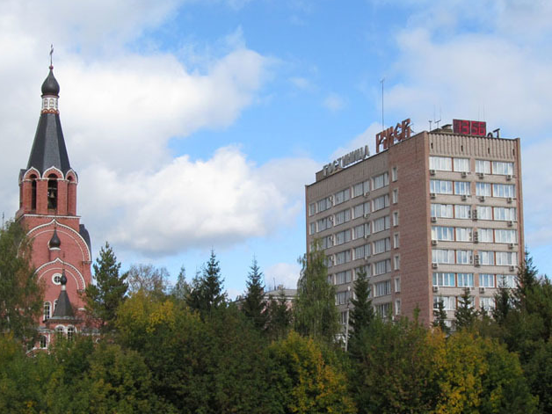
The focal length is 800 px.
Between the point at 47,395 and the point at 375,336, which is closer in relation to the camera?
the point at 47,395

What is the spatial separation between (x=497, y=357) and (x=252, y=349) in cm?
1527

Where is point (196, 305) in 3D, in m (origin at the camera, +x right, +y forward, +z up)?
(-6.81, 68.91, -8.44)

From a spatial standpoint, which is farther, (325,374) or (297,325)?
(297,325)

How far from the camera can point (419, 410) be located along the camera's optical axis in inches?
1884

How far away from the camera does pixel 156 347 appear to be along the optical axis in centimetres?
4910

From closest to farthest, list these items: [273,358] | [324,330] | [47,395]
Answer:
[47,395] → [273,358] → [324,330]

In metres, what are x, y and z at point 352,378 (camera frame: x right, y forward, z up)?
(4.93, 52.07, -11.12)

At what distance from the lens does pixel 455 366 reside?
48.7 meters

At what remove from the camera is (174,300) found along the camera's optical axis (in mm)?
66610

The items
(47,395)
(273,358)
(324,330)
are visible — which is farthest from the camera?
(324,330)

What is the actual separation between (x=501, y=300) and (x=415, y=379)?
24.8m

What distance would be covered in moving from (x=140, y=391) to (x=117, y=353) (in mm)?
2859

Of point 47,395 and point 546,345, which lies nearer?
point 47,395

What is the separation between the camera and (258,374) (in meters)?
48.4

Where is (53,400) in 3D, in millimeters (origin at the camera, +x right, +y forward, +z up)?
(-11992, 43293, -10414)

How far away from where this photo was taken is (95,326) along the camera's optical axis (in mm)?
74752

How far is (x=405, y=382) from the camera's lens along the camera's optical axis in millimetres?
48527

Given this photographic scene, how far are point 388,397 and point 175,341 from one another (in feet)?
43.5

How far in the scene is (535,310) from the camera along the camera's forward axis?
188ft

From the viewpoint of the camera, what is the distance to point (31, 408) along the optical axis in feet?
139

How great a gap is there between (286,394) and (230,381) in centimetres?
425

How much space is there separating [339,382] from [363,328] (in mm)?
17517
